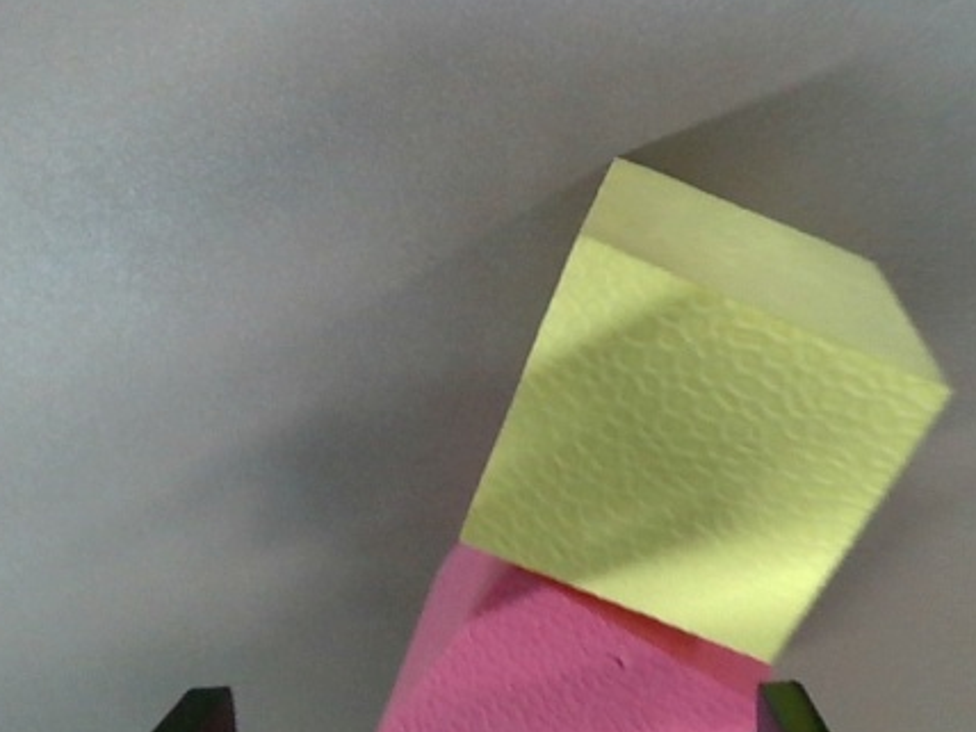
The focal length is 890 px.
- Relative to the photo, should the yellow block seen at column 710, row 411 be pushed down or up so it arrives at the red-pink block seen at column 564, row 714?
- Down.
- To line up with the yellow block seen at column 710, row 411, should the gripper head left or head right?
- Right.
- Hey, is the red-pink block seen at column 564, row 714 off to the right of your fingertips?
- Yes.
